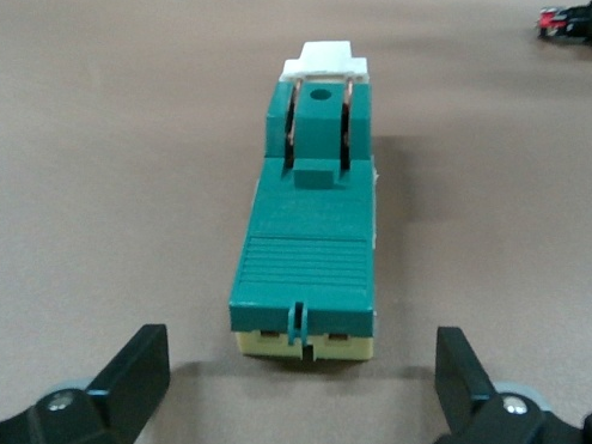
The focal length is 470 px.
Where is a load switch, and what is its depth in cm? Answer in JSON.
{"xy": [309, 236], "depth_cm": 15.4}
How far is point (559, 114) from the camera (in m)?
0.265
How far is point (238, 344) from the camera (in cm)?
15.1
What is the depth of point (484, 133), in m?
0.251
